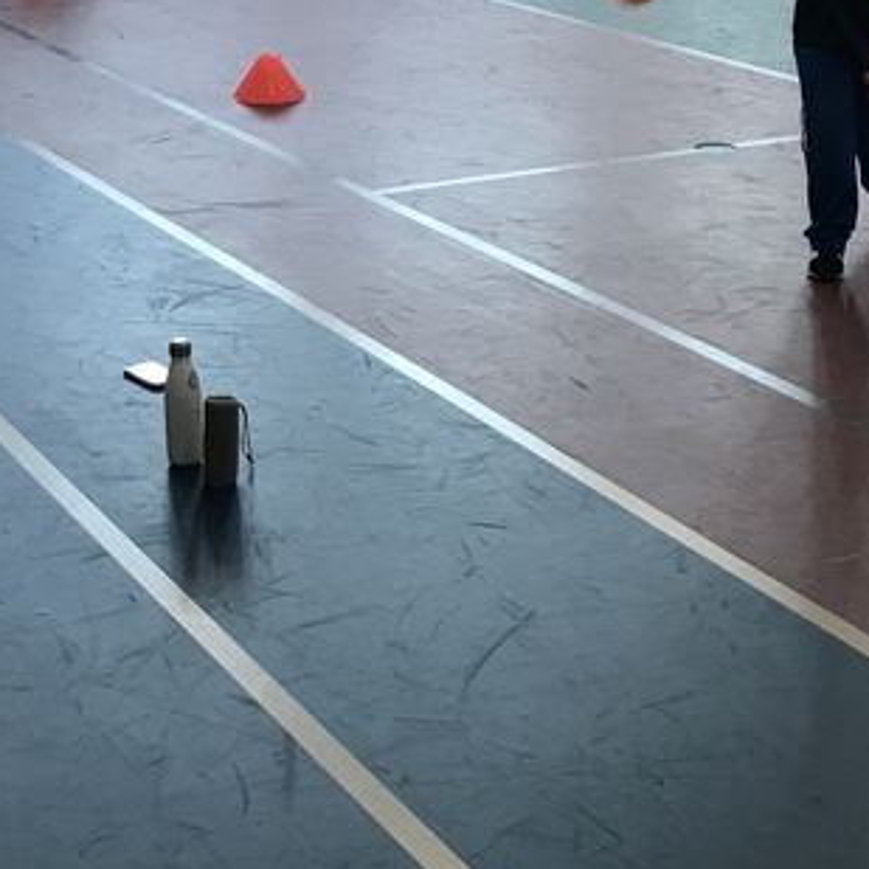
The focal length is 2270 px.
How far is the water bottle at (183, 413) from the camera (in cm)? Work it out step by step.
Edge pixels: (179, 339), (188, 473)
Physical span ~ 34.5 cm
Span in pixels = sqrt((188 - 179)**2 + (473 - 339)**2) = 134 px
Depth = focal length * physical span / span in pixels = 2270 * 34.5 / 134 = 584.4 cm
